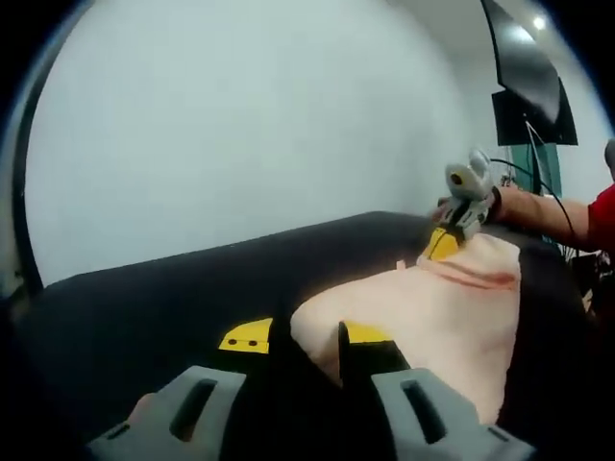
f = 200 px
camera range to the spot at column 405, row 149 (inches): 31.9
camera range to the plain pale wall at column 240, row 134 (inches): 17.2
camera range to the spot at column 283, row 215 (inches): 21.6
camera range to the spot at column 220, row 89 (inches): 14.8
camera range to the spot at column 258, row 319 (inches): 7.3
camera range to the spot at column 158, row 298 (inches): 8.3
